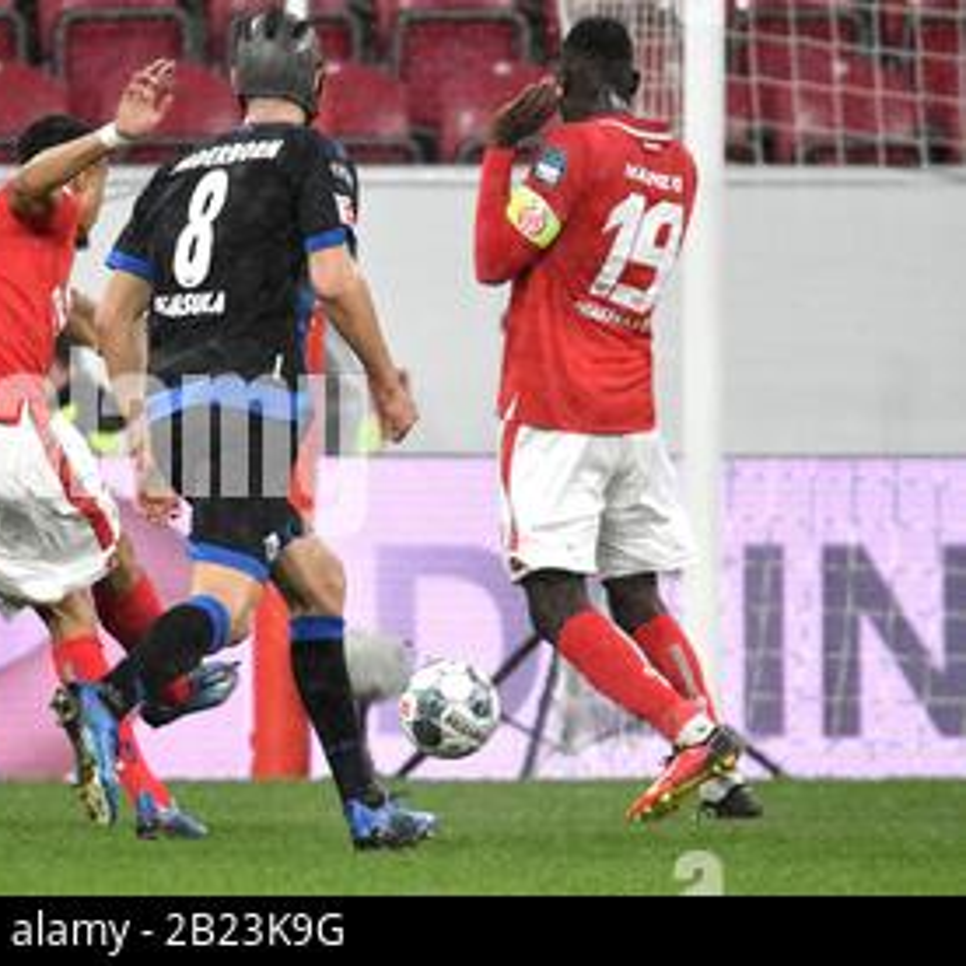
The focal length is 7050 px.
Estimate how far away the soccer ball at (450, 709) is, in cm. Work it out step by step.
Endpoints: (398, 709), (502, 709)
True size ≈ 26.6 cm
Size in the image = 502 - 398 = 104 px
Distance = focal length × true size / size in the image = 7050 × 26.6 / 104 = 1803.2 cm
